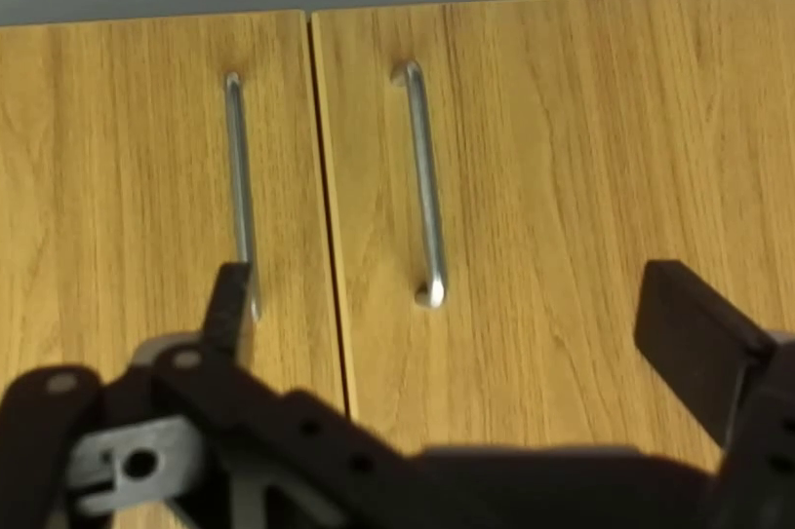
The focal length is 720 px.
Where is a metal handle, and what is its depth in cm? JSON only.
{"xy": [431, 295], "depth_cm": 29.3}
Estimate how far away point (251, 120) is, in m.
0.323
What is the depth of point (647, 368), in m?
0.323
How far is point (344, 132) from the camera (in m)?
0.326
